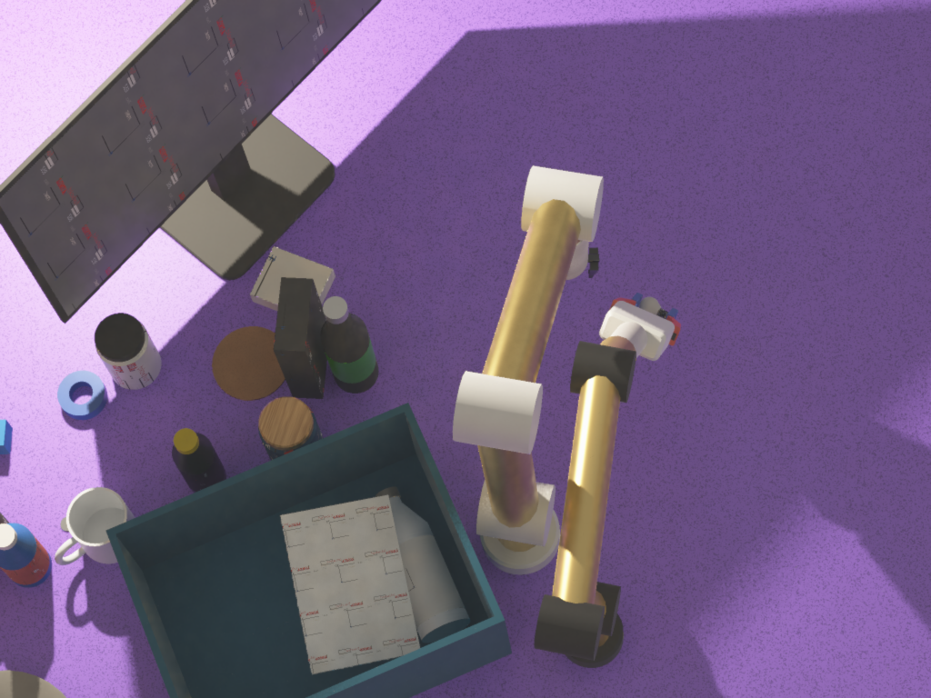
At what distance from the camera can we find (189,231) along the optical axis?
3.250 m

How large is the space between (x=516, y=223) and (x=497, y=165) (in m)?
0.088

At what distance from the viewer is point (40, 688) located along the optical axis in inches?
119.60

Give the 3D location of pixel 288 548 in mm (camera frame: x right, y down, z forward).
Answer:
(-219, 247, 2992)

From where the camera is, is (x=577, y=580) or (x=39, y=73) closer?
(x=577, y=580)

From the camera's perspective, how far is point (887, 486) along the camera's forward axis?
3069 millimetres

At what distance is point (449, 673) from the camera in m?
2.991

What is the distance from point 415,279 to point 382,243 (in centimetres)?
7.0

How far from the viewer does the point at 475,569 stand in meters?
2.893

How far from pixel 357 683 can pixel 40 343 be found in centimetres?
69.7

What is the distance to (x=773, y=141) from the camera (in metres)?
3.247

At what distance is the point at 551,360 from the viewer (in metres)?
3.160

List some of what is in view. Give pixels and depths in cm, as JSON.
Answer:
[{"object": "coaster", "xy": [247, 363], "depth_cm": 318.3}, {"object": "bulb", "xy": [653, 307], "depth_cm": 305.3}]

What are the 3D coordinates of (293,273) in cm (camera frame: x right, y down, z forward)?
(-22.8, -10.0, 319.8)

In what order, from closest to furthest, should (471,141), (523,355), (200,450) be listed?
(523,355) → (200,450) → (471,141)

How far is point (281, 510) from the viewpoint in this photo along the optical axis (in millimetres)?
3107

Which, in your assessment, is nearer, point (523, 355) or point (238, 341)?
point (523, 355)

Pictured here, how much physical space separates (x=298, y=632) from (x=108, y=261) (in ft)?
1.732
